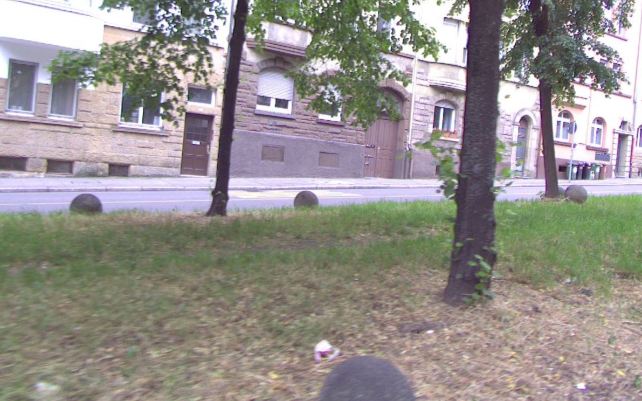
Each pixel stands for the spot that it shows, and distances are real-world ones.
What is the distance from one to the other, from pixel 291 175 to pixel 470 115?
49.6ft

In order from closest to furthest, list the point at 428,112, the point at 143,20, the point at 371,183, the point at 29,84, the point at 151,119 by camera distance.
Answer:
1. the point at 143,20
2. the point at 29,84
3. the point at 151,119
4. the point at 371,183
5. the point at 428,112

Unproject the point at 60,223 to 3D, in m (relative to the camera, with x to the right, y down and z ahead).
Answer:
(-3.07, 0.26, 6.15)

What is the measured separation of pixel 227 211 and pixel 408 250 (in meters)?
3.58

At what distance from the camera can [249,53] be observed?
19077mm

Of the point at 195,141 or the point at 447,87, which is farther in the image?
the point at 447,87

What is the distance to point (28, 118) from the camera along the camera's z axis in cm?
1539

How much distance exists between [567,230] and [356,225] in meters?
2.84

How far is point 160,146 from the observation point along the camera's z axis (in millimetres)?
17700

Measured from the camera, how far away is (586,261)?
19.2ft

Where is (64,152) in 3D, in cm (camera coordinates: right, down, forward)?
(-798, -144, 1605)

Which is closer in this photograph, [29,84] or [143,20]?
[143,20]

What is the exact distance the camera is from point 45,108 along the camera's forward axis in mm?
15788

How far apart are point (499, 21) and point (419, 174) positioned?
19.1 metres

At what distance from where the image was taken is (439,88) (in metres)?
24.4

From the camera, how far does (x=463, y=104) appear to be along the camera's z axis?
4347 mm

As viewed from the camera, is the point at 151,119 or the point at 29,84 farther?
the point at 151,119

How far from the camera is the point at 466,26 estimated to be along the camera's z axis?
4327 millimetres

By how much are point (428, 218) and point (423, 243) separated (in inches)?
89.1

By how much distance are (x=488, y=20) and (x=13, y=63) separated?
15822 mm

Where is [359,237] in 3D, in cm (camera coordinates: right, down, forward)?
(46, 44, 662)

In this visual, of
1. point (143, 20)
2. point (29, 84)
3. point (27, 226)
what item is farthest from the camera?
point (29, 84)

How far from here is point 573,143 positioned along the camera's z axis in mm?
30490
